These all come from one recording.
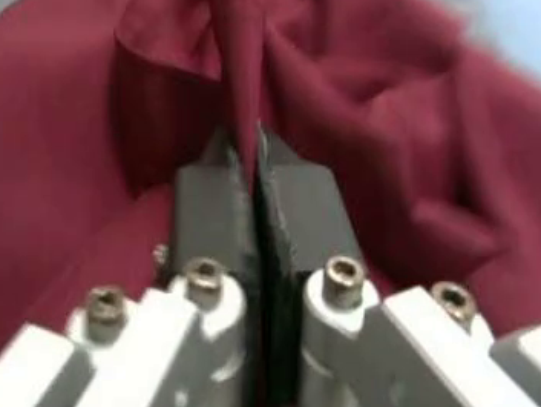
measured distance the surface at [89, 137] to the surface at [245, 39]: 8 cm
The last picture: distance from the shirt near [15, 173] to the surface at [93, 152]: 3 cm
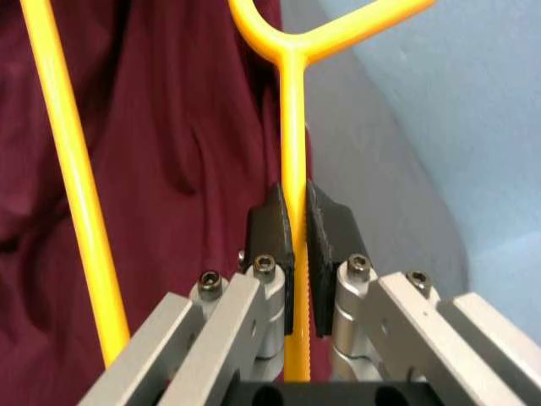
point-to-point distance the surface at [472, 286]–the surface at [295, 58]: 56 cm
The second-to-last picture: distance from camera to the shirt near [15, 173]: 17 cm
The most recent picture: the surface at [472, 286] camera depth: 51 cm
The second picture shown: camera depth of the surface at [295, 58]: 13 cm
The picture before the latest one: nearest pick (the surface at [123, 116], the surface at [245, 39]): the surface at [245, 39]
